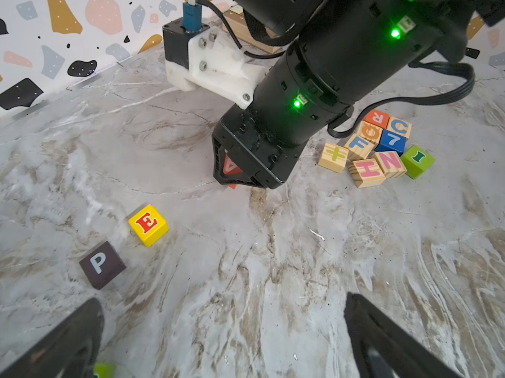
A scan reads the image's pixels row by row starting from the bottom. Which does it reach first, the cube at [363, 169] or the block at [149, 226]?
The block
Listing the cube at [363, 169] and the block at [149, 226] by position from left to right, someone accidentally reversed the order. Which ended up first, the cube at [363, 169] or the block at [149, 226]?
The cube
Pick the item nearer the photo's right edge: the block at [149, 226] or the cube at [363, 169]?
The cube
